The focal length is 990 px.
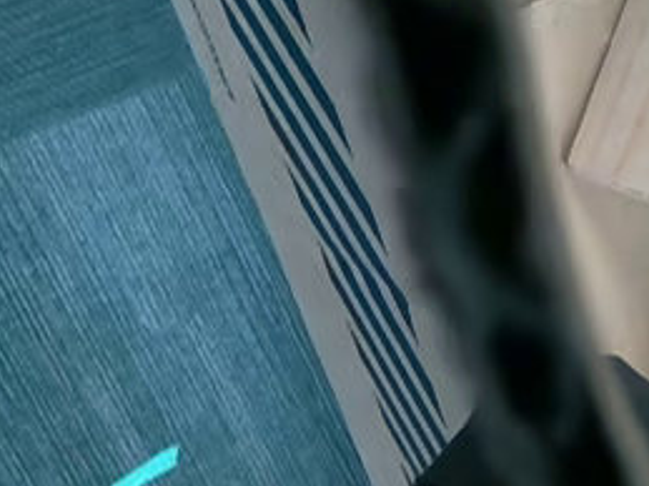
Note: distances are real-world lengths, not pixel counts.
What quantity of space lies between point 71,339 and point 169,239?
0.088ft

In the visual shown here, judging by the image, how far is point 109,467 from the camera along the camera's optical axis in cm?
20.5

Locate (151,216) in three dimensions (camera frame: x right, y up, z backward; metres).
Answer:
(-0.033, 0.005, -0.204)

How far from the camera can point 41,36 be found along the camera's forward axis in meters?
0.20

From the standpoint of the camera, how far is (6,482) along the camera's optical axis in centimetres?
20.0

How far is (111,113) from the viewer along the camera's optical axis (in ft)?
0.66

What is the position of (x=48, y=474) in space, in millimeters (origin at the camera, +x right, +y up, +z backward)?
(-52, -45, -202)

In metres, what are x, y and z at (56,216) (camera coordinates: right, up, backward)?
(-0.050, 0.005, -0.199)

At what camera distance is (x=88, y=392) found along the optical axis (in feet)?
0.67

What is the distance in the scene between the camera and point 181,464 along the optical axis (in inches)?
8.25

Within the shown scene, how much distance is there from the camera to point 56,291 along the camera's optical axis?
0.655ft

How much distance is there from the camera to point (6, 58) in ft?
0.64

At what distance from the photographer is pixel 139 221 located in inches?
7.99
